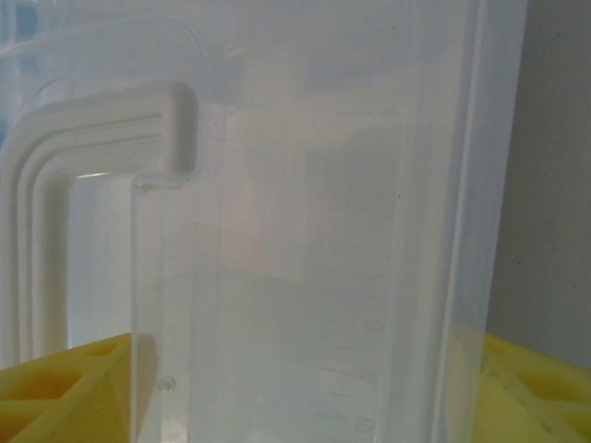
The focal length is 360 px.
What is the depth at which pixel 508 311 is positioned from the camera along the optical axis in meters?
0.137

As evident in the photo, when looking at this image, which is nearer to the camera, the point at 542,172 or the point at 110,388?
the point at 110,388

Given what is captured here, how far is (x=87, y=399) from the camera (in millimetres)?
66

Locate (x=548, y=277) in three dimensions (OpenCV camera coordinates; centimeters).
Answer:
(9.0, 2.0, 12.7)

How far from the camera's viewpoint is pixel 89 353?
0.078 metres

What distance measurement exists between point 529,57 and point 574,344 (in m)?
0.101

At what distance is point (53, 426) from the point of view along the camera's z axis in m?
0.057

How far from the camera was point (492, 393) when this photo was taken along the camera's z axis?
0.072 m

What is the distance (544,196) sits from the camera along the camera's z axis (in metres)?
0.127

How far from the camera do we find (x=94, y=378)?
0.069 meters

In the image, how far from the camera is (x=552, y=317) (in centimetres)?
12.6

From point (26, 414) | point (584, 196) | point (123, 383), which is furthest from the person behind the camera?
point (584, 196)

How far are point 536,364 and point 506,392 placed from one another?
0.012m

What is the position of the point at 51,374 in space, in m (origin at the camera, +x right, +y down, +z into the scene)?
(-0.049, 0.031, 0.072)

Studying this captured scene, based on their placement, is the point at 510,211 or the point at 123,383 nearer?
the point at 123,383

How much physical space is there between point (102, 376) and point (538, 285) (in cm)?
13.9

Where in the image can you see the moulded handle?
(93,128)

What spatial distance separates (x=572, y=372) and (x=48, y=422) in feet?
0.309
